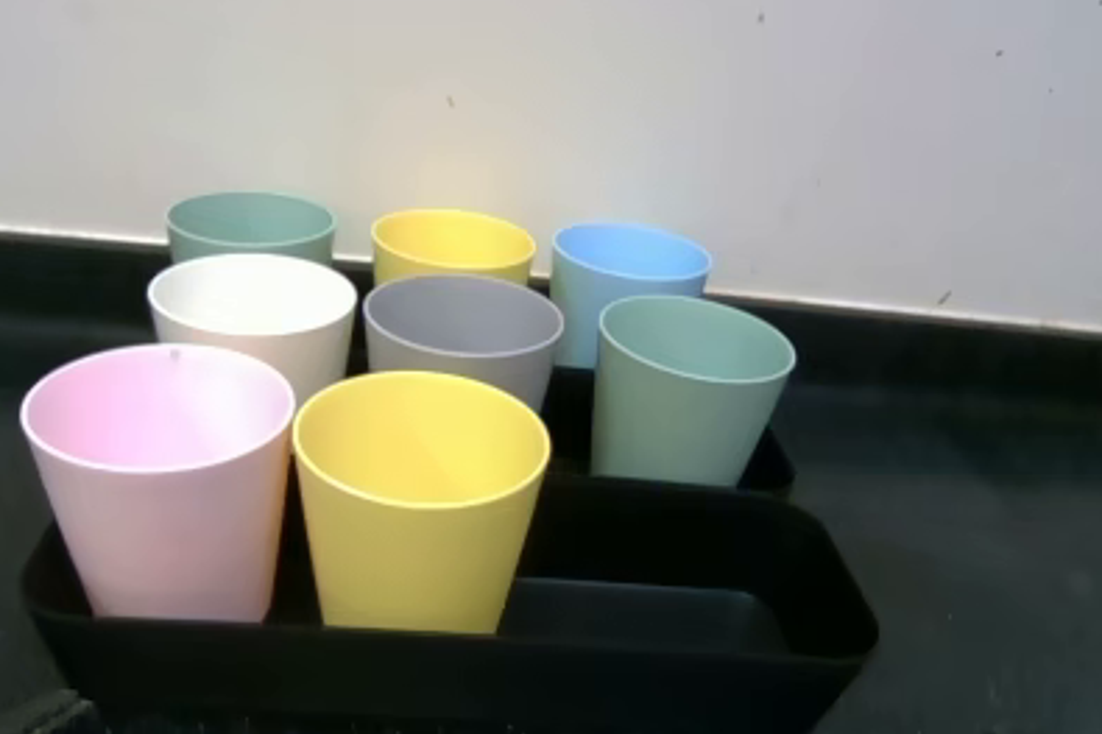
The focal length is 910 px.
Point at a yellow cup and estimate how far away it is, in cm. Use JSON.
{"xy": [422, 445], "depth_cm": 31.7}
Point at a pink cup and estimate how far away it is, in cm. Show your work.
Pixel: (154, 420)
Endpoints: (150, 614), (159, 344)
Apparent size = sqrt((159 - 150)**2 + (614 - 344)**2) = 270 px
Physical size ~ 9.1 cm
Depth = focal length * physical size / apparent size = 910 * 9.1 / 270 = 30.7 cm
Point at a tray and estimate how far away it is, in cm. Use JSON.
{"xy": [662, 601], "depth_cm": 36.3}
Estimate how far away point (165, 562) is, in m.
0.265
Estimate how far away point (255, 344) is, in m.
0.325
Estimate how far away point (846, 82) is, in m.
0.458
